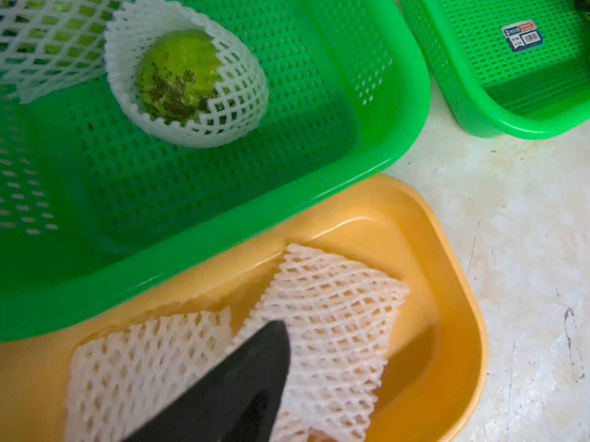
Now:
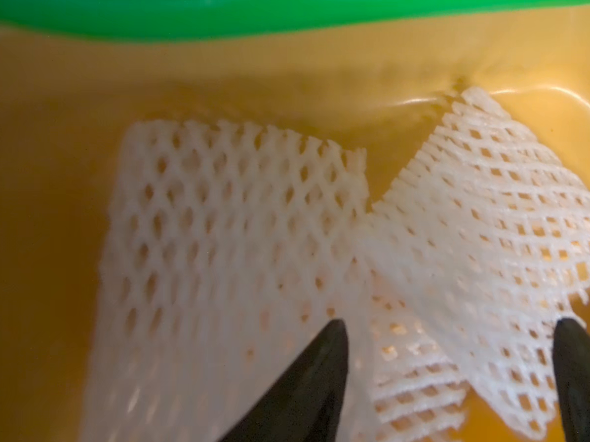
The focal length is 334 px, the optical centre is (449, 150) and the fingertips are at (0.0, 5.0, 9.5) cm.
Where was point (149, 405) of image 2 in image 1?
out of view
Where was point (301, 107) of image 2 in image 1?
[185, 296]
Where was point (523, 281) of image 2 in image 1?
[335, 350]
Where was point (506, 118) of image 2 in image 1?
[318, 253]
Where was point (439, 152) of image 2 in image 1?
[276, 290]
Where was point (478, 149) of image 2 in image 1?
[300, 280]
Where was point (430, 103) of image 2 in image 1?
[272, 259]
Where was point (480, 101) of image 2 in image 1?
[299, 249]
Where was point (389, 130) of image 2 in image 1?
[247, 286]
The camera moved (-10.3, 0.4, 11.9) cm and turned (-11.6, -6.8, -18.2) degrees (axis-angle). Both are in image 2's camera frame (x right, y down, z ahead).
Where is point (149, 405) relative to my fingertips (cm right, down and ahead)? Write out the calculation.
In image 1: out of view, so can't triangulate
Estimated depth ≈ 9.7 cm
Right of the camera ≈ -8.8 cm
Down from the camera ≈ 7.0 cm
From the fingertips = (right, down, depth) - fingertips = (-8.8, 7.0, 9.7) - (0.0, 5.0, 9.5) = (-8.8, 2.0, 0.2) cm
If I closed now, would that point be between the fingertips? no
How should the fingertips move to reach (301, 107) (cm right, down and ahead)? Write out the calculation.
In image 1: (185, 296)
Lens distortion: small
Without the rotation = (185, 296) rotated by (11.6, 6.8, 18.2) degrees = (234, 142)
Disparity in x = 234 - 301 = -67 px
Pixels from centre = 234 - 449 = -215 px
Depth = (focal length × move right - pixels from centre × move ahead) / disparity = (334 × (-10.3) - (-215) × 11.9) / (-67) = (-3440.2 - (-2558.5)) / (-67) = -881.7 / (-67) = 13.2 cm
Right of the camera = (x - centre x) × depth / focal length = (301 - 449) × 13.2 / 334 = -5.8 cm
Down from the camera = (y - centre y) × depth / focal length = (107 - 150) × 13.2 / 334 = -1.7 cm
From the fingertips = (right, down, depth) - fingertips = (-5.8, -1.7, 13.2) - (0.0, 5.0, 9.5) = (-5.8, -6.7, 3.7) cm
If I closed now, would that point be between the fingertips? no
